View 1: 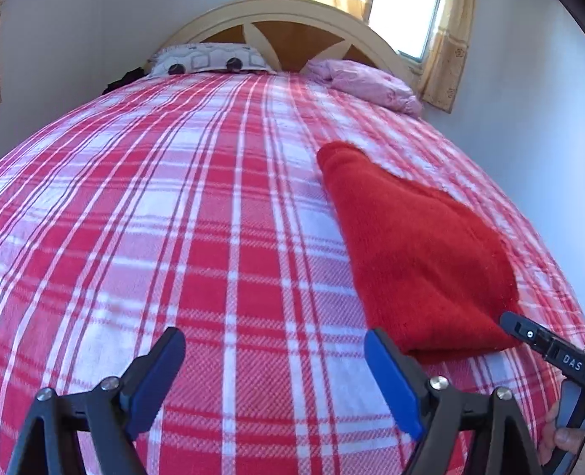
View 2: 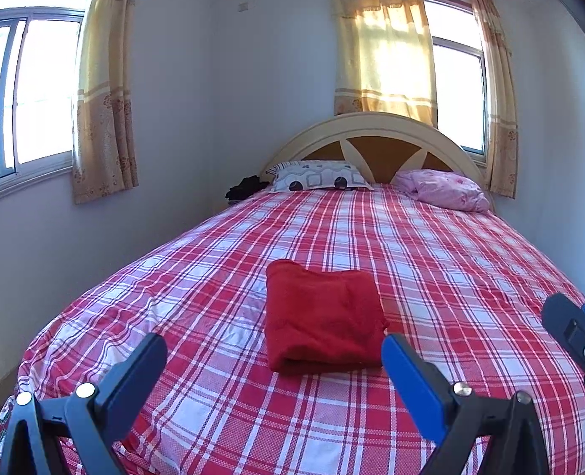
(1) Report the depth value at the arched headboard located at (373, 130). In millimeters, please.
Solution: 1721
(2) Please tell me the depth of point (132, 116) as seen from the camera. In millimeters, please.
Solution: 1248
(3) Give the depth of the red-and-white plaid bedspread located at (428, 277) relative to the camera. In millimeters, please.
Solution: 575
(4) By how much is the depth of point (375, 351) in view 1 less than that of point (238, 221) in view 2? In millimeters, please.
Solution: 841
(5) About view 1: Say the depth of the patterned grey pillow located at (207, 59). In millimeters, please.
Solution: 945
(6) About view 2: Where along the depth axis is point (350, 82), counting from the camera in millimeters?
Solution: 1640
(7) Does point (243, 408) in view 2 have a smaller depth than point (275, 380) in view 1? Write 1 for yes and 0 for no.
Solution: 0
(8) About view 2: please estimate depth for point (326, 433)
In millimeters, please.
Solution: 229
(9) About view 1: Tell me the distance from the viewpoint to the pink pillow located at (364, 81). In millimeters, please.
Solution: 1046
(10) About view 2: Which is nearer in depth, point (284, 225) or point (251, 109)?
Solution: point (284, 225)
